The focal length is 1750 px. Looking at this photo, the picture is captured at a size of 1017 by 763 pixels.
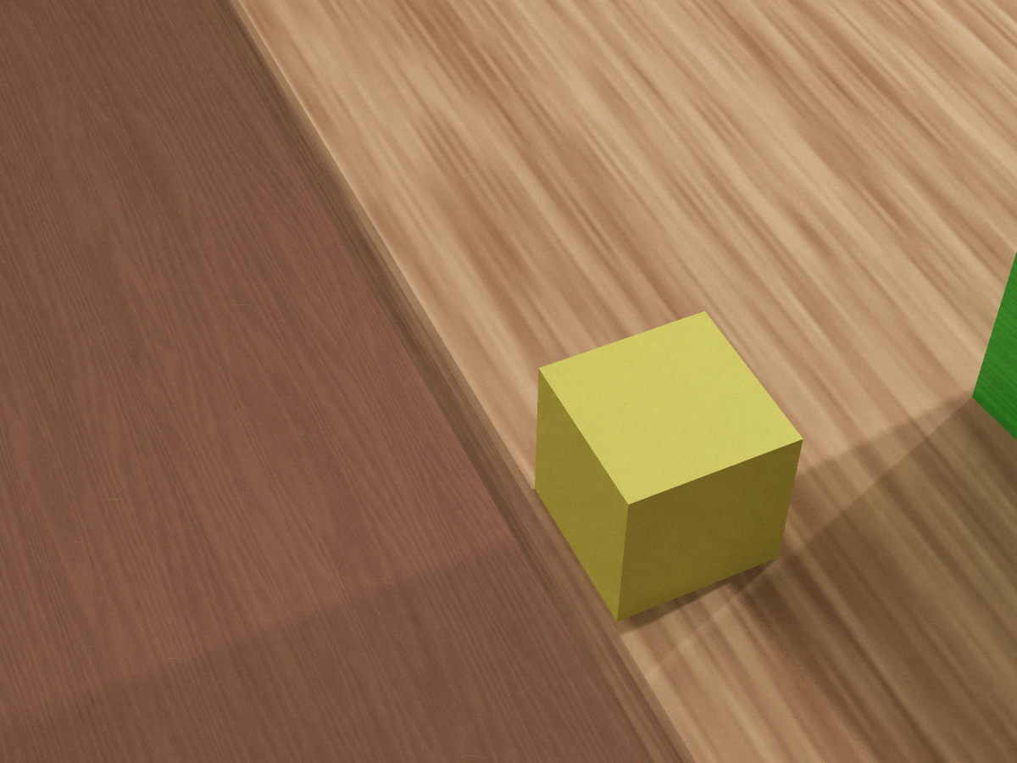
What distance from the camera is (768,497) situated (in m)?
0.434

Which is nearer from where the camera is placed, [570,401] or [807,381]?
[570,401]

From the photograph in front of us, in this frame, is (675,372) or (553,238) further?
(553,238)

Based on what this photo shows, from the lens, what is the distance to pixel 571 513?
449 mm

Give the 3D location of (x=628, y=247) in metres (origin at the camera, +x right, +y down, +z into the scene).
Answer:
(0.037, -0.041, 0.536)

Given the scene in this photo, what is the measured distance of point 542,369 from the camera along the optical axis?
17.19 inches

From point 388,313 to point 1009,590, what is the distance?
0.685 ft

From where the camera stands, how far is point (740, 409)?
1.405ft

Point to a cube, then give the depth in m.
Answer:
(664, 463), 0.416 m

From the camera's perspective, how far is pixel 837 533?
0.463 m

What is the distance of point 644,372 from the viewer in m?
0.436

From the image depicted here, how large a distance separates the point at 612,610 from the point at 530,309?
0.110 meters

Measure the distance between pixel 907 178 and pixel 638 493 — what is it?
0.200 meters

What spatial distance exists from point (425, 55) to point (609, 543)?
23.5cm

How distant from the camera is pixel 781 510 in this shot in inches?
17.37

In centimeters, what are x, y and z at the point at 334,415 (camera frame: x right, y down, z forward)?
(-16.5, 3.3, 165.6)

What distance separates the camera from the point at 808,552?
0.459 m

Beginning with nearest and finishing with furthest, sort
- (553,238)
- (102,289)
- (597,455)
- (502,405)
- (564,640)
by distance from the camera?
1. (597,455)
2. (502,405)
3. (553,238)
4. (564,640)
5. (102,289)
